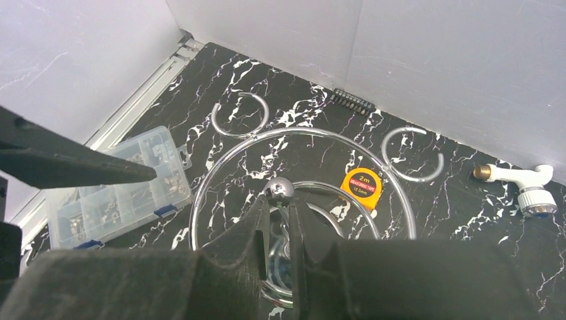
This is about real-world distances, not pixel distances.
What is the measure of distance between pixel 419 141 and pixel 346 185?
6.03 inches

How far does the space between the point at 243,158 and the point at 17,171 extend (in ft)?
1.096

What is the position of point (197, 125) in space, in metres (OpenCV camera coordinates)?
(-0.153, -0.068, 0.518)

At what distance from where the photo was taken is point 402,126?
489mm

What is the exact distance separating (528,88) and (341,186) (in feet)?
0.854

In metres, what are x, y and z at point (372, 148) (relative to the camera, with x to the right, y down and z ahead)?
(0.147, -0.024, 0.477)

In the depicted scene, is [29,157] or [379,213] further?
[379,213]

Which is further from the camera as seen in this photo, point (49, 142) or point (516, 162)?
point (516, 162)

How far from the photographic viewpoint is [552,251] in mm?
391

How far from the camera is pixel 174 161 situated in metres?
0.445

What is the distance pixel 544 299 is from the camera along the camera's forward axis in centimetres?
36.8

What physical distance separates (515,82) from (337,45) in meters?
0.236

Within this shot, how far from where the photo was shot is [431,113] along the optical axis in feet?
1.486

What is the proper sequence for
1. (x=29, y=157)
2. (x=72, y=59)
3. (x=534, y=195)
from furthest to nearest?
1. (x=72, y=59)
2. (x=534, y=195)
3. (x=29, y=157)

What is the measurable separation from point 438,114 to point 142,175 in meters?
0.431

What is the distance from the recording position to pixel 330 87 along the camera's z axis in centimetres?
52.9

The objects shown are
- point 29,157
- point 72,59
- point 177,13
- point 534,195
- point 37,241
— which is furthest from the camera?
point 177,13

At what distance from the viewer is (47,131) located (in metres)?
0.153

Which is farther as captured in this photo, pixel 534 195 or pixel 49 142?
pixel 534 195

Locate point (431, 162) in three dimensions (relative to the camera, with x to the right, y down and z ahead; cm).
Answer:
(23.5, -0.1, 45.8)

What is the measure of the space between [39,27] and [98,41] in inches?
3.60

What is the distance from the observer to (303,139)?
1.612 ft

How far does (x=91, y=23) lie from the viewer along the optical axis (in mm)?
481
